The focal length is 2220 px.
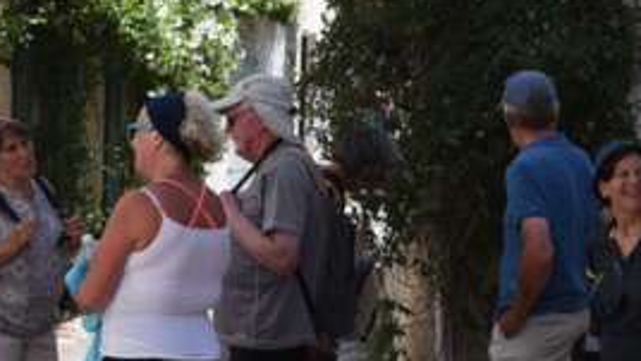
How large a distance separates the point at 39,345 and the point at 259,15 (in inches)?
580

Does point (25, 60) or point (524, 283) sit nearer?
point (524, 283)

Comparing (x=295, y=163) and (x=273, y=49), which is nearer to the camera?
(x=295, y=163)

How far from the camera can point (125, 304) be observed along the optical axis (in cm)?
656

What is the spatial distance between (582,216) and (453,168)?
1241mm

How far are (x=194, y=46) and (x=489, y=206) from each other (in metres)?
10.6

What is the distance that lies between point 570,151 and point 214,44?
1212cm

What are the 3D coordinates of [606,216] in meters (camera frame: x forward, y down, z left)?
(7.48, 0.12, -0.96)

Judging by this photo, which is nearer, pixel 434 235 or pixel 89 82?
pixel 434 235

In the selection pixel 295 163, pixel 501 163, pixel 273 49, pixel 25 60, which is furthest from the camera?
pixel 273 49

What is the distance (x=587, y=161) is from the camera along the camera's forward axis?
7970 mm

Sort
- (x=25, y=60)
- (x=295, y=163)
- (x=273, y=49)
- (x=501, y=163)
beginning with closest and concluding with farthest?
(x=295, y=163), (x=501, y=163), (x=25, y=60), (x=273, y=49)

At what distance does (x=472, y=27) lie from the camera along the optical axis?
910cm

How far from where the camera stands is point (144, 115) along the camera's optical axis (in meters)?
6.79

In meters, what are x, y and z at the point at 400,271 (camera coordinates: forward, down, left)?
(10.56, 0.43, -0.38)

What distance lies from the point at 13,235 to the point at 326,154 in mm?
1514

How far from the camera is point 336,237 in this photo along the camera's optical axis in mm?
7740

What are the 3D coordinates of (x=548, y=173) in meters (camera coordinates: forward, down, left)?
(7.76, -0.02, -0.79)

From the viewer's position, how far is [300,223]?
7217 millimetres

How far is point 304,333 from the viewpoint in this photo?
24.2 ft

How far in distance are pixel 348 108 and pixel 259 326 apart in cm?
220

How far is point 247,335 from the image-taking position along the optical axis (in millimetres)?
7318

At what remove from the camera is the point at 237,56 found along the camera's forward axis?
2067cm
